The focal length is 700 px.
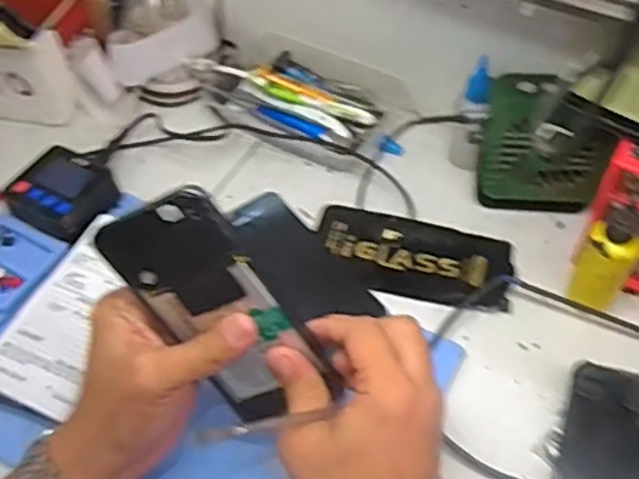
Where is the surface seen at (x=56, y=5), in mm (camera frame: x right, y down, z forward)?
(-233, -208, 626)

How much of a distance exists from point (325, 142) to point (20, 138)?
28.8cm

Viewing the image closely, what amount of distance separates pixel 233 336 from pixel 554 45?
0.336 m

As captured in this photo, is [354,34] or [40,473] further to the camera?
[354,34]

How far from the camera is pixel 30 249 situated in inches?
22.24

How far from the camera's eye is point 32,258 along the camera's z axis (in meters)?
0.561

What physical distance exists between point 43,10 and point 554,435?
0.546m

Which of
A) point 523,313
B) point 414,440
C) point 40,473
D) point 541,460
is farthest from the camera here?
point 523,313

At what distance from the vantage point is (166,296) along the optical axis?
394 millimetres

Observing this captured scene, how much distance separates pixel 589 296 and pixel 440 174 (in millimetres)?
177

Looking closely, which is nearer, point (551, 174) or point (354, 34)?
point (551, 174)

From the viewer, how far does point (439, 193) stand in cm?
59.6

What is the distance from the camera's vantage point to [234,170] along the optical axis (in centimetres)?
62.0

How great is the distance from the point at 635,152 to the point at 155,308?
32.3 centimetres

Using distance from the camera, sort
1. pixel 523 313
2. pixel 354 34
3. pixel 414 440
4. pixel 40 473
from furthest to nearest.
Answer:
1. pixel 354 34
2. pixel 523 313
3. pixel 40 473
4. pixel 414 440

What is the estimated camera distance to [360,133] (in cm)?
61.2

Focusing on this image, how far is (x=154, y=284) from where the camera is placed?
390mm

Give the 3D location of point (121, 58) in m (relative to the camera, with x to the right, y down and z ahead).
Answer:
(-0.178, -0.163, 0.635)

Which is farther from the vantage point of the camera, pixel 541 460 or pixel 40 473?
pixel 541 460

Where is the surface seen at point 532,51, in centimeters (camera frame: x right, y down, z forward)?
(16.8, -14.8, 54.2)

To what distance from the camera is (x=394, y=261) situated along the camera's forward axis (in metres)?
0.556

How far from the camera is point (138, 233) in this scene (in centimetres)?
36.8

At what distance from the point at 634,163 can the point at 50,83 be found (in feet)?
1.621
